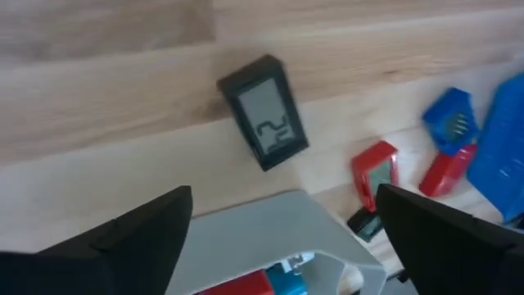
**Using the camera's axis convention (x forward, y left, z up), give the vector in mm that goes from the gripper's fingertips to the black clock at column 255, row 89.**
36, 14, 52

